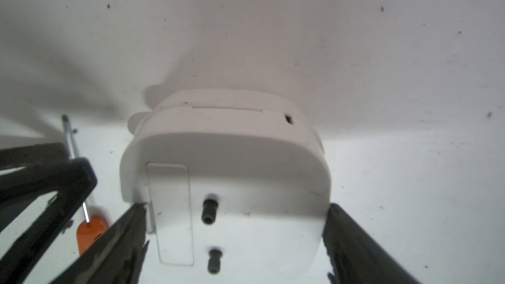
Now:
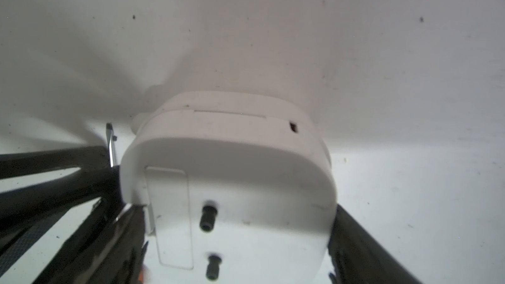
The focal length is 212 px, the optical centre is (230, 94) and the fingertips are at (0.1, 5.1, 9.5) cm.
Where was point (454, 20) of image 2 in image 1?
[411, 10]
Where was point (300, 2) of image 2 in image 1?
out of view
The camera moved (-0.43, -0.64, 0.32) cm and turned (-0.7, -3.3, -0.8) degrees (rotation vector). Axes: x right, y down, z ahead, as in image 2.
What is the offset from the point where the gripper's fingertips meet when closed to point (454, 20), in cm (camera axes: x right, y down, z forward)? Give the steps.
In image 1: (411, 10)
Lens distortion: small
With the camera's turn undone = (411, 10) rotated by (0.7, 3.3, 0.8) degrees = (436, 5)
Disparity in x = 436 − 454 = -18 px
Pixels from centre = 436 − 230 = 206 px
Depth = (focal length × move right − pixels from centre × move ahead) / disparity = (212 × (-0.43) − 206 × 0.32) / (-18) = (-91.16 − 65.92) / (-18) = -157.08 / (-18) = 8.7 cm
Right of the camera ≈ 9.2 cm
Down from the camera ≈ -2.8 cm
Offset = (right, down, depth) − fingertips = (9.2, -2.8, 8.7) − (0.1, 5.1, 9.5) = (9.1, -7.9, -0.8) cm
Between the fingers? no
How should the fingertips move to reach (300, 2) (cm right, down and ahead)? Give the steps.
In image 1: out of view, so can't triangulate
Depth by eye ≈ 8.7 cm
Right of the camera ≈ 2.9 cm
Down from the camera ≈ -3.5 cm
Offset = (right, down, depth) − fingertips = (2.9, -3.5, 8.7) − (0.1, 5.1, 9.5) = (2.8, -8.6, -0.8) cm
Between the fingers? no
